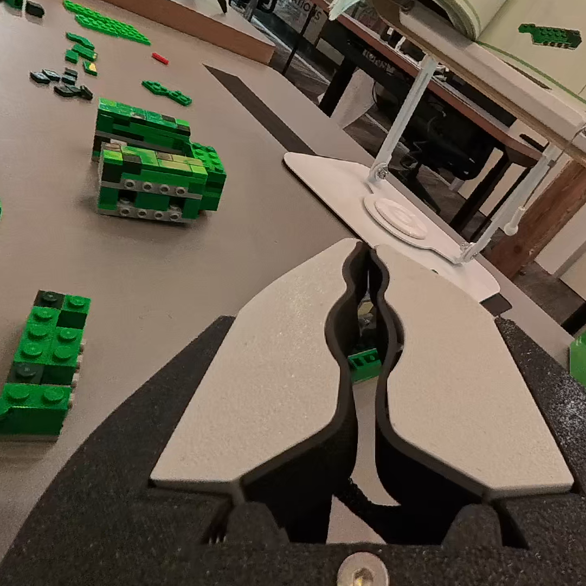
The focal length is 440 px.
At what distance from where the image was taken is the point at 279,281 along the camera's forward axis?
0.108 metres

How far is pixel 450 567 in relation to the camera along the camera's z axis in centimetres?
4.9

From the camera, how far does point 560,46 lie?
0.946ft

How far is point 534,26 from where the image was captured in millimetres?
299

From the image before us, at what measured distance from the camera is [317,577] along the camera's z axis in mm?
51

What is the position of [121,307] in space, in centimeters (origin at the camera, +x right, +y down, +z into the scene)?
(-7.0, 0.5, 20.2)

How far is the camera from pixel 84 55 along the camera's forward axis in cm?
37.7

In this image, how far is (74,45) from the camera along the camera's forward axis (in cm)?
39.0

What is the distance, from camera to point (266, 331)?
3.68 inches

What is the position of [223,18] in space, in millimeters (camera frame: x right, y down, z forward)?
(-91, -394, 636)

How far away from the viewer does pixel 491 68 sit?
310 mm

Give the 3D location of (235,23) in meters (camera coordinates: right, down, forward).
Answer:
(-0.077, -0.402, 0.657)
